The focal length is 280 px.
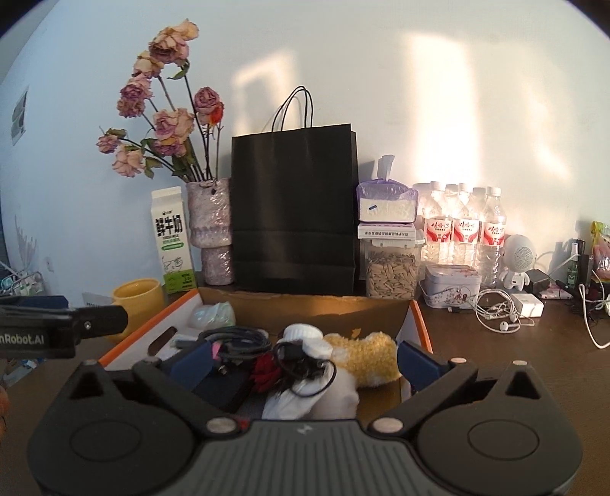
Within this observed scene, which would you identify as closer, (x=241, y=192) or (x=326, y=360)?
(x=326, y=360)

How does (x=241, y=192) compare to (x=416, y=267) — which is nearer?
(x=416, y=267)

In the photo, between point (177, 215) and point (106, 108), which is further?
point (106, 108)

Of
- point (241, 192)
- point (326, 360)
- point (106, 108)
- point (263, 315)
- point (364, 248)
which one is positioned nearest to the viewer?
point (326, 360)

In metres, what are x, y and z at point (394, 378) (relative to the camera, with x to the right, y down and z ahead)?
(0.093, 0.108, 0.274)

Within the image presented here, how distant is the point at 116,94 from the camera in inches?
26.09

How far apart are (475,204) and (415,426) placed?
0.58 meters

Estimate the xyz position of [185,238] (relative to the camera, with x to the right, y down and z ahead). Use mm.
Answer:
(-260, -80, 570)

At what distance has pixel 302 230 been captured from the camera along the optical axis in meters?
0.53

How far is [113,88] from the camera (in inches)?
25.84

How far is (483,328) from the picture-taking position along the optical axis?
0.40 m

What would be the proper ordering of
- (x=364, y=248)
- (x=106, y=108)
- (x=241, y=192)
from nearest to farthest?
(x=364, y=248) → (x=241, y=192) → (x=106, y=108)

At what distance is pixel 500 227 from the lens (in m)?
0.47

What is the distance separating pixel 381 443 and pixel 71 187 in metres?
1.36

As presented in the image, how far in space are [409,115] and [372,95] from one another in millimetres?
88

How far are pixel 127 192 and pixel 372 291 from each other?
808 millimetres

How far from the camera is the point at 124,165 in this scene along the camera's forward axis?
1.508 feet

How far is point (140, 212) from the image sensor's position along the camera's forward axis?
77.1cm

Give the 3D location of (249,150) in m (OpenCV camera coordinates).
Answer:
(-0.113, -0.248, 0.517)

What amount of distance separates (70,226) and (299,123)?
109.5 cm

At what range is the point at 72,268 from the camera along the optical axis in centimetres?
100.1

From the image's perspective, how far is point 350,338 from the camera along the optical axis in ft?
1.29

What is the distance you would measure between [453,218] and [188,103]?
70.4 cm
